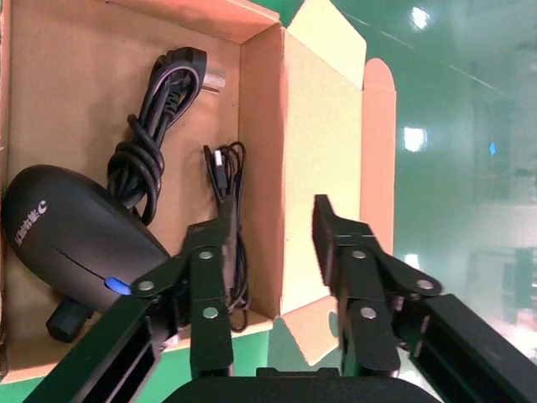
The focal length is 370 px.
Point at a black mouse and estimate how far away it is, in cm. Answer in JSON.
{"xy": [68, 239], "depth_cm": 19.1}
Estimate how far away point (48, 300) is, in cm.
22.4
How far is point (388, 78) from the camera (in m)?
0.445
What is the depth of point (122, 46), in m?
0.251
